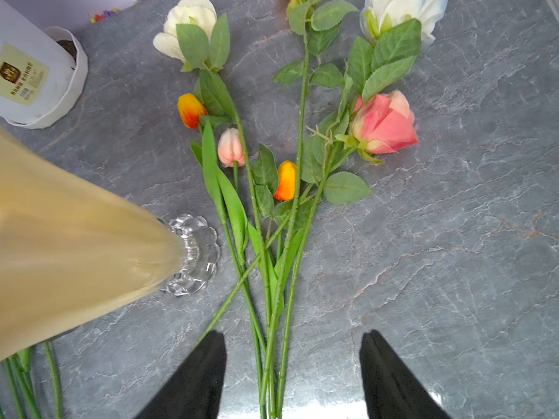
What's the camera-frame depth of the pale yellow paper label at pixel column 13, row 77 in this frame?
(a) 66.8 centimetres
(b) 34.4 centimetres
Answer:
b
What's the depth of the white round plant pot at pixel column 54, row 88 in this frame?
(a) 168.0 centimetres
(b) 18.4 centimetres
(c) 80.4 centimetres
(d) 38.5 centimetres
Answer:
d
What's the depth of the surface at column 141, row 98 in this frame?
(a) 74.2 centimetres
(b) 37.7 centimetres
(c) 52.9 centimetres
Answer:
b
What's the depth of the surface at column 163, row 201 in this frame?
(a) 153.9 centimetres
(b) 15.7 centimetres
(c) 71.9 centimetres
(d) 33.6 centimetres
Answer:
d
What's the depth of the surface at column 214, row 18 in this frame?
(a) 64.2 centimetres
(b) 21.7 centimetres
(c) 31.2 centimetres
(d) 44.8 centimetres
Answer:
c
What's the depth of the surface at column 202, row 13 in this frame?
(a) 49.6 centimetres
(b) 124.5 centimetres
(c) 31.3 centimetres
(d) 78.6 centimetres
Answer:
c
